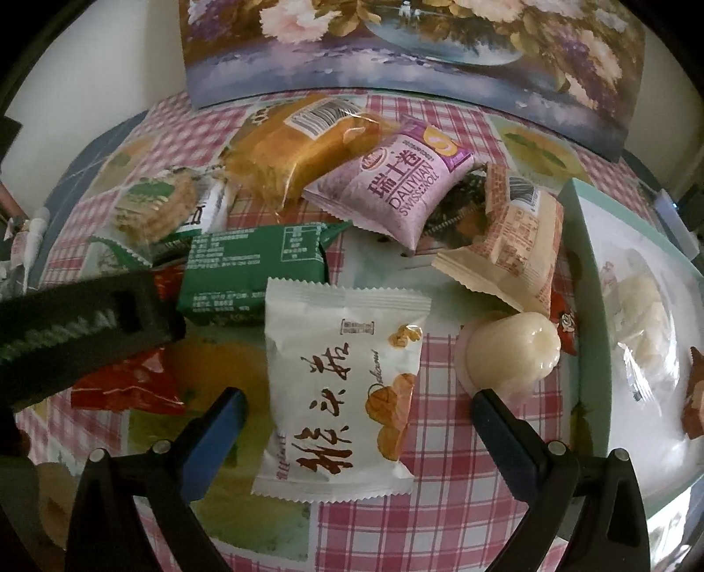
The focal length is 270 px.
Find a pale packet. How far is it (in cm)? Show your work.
Location: (343, 352)
Edges: (269, 388), (410, 400)
Size in pixels = sqrt((410 - 269)^2 + (400 - 388)^2) = 142 px
Physical size ≈ 5.0 cm
Distance = focal length * physical size / size in pixels = 270 * 5.0 / 142 = 9.5 cm
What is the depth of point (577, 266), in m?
0.123
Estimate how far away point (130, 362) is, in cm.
8.3
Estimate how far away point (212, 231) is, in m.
0.127
